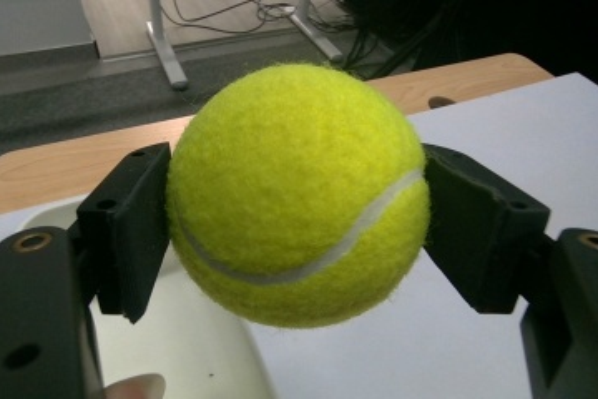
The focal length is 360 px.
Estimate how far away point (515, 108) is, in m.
0.48
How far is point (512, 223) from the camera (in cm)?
7.2
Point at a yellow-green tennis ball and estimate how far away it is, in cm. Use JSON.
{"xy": [296, 188], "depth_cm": 6.1}
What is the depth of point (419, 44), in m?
1.50
